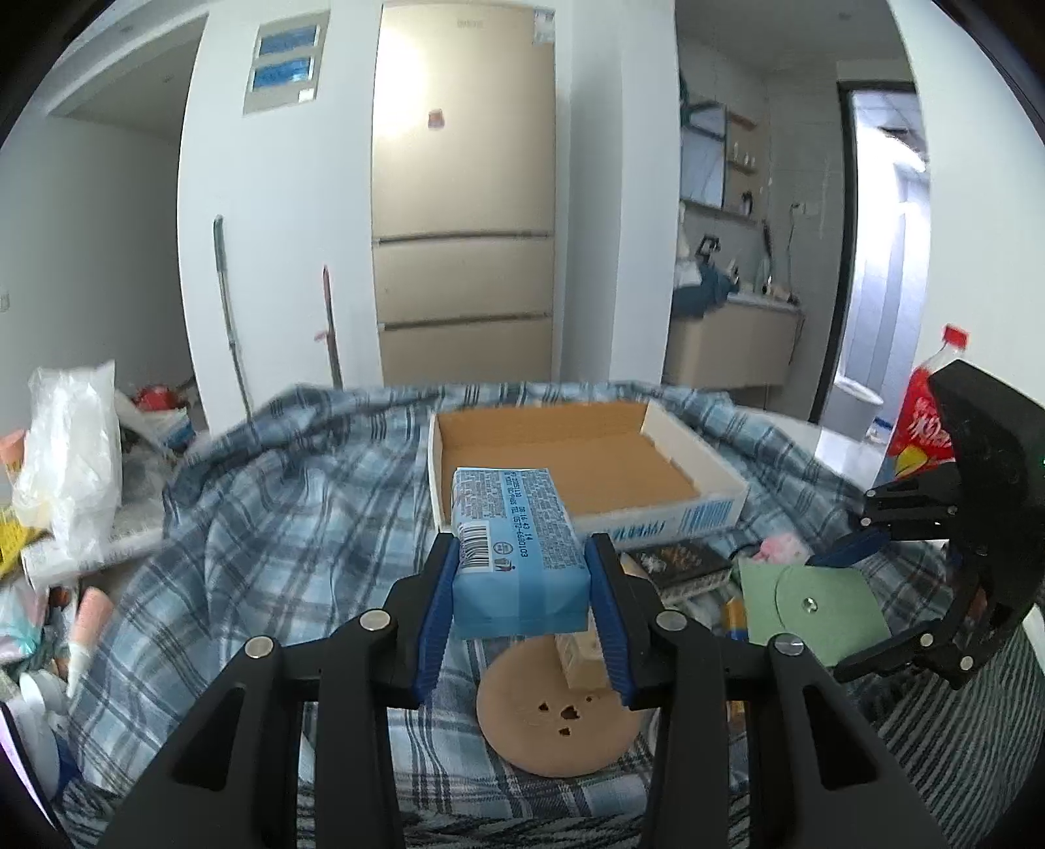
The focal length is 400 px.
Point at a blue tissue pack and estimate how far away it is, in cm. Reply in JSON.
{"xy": [520, 582], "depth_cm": 10.8}
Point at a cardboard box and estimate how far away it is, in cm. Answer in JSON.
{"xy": [633, 473], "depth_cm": 37.6}
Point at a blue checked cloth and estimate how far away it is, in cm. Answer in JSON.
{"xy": [295, 520], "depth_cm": 29.6}
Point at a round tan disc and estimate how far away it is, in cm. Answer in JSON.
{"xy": [549, 729], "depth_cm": 14.8}
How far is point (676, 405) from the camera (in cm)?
44.9
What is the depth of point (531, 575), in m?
0.109
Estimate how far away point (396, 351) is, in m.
1.094
